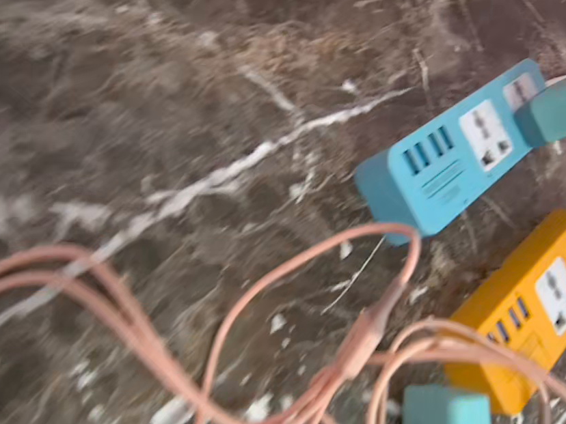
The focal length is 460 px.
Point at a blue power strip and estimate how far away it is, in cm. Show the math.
Position in the image: (434, 173)
Endpoints: (439, 115), (486, 189)
Size in pixels = √((486 - 439)² + (189 - 115)²) = 88 px
Real size ≈ 4.8 cm
Distance = focal length · real size / size in pixels = 460 · 4.8 / 88 = 25.1 cm
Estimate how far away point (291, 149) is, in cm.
24.0
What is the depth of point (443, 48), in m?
0.32
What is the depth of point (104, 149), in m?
0.19
